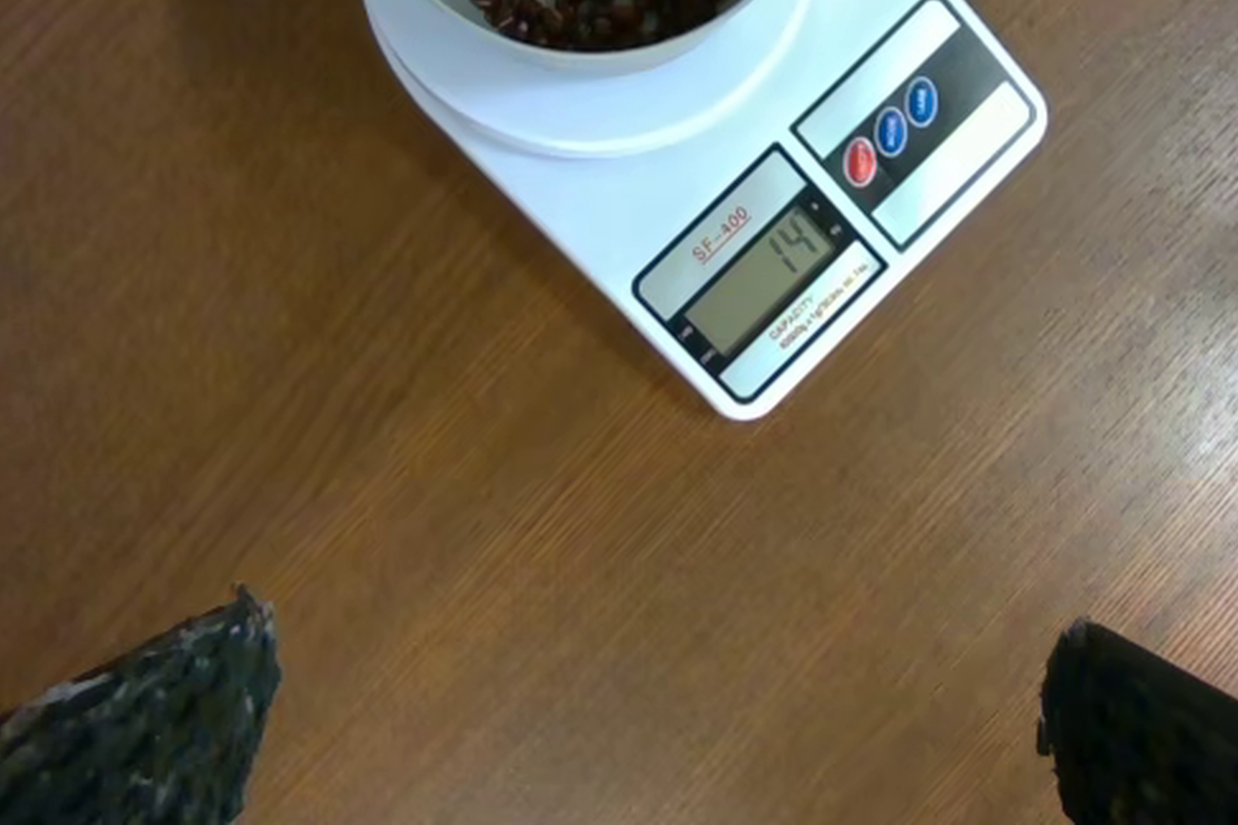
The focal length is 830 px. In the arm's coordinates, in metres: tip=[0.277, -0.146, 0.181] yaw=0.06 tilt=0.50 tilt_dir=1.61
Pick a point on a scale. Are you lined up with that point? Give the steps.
Scale: at (770, 166)
Spot straight below the gripper: (662, 489)
Offset right in the picture: about 0.033 m
Offset up in the picture: about 0.107 m
Picture right, in the arm's axes = (cos(yaw), sin(yaw)) = (cos(0.06), sin(0.06)) = (0.998, 0.060)
Picture up, in the arm's axes = (-sin(yaw), cos(yaw)) = (-0.060, 0.998)
Move = offset right * picture right + offset up * picture up = 0.033 * (0.998, 0.060) + 0.107 * (-0.060, 0.998) = (0.027, 0.109) m
Target = tip + move = (0.277, -0.146) + (0.027, 0.109) = (0.304, -0.037) m
Distance to move = sqrt(0.027^2 + 0.109^2) = 0.112 m
Lined up (within 0.02 m)? 0.112 >= 0.02, so no
